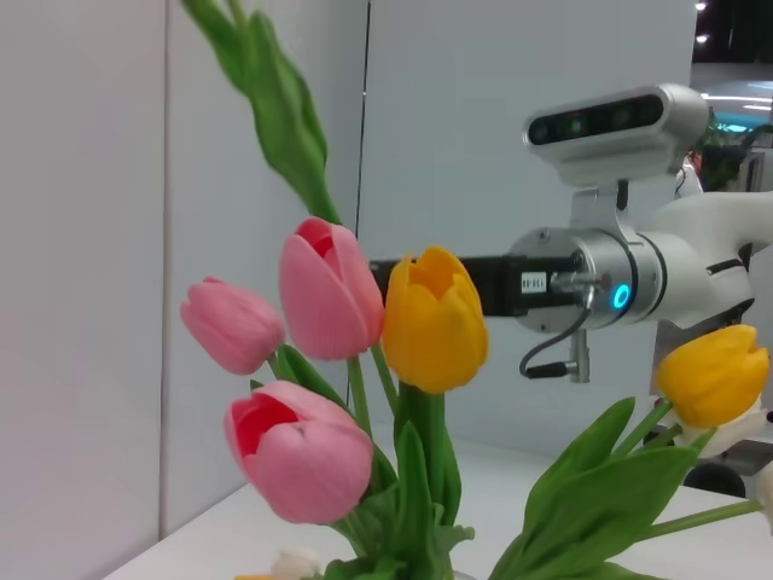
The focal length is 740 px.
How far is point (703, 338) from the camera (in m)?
0.301
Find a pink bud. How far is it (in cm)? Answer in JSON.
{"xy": [298, 447], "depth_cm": 18.3}
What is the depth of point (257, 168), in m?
0.781
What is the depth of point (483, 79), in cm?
94.0
